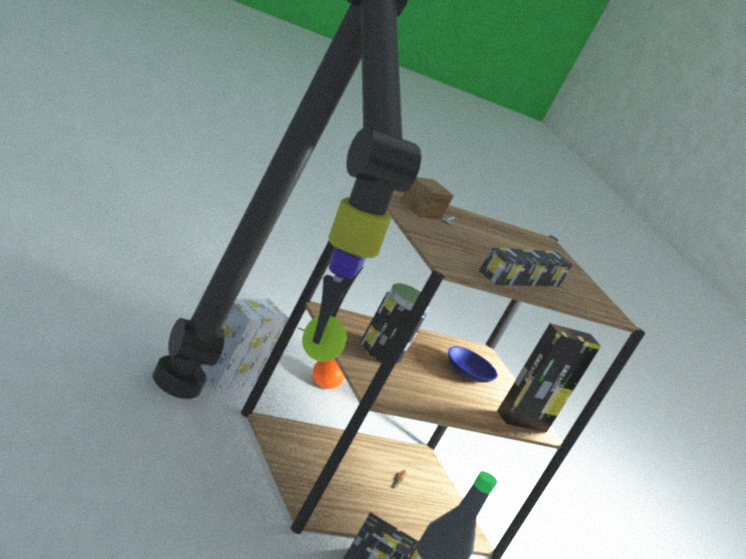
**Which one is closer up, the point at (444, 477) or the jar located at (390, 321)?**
jar located at (390, 321)

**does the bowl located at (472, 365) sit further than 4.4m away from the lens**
Nope

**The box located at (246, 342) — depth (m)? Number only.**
2.20

